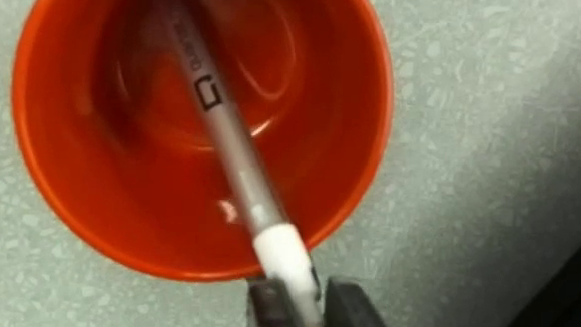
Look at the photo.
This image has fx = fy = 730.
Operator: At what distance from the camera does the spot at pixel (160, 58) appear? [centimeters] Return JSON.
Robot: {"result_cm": 24.2}
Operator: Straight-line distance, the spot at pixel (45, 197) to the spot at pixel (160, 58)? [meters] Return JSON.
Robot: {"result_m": 0.083}
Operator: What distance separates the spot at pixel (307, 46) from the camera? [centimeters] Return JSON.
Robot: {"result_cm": 24.1}
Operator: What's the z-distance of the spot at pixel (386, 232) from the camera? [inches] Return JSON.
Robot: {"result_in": 10.9}
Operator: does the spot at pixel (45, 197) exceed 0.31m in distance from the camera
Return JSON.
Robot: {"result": false}
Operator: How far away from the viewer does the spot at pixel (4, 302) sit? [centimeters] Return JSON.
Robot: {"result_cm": 27.3}
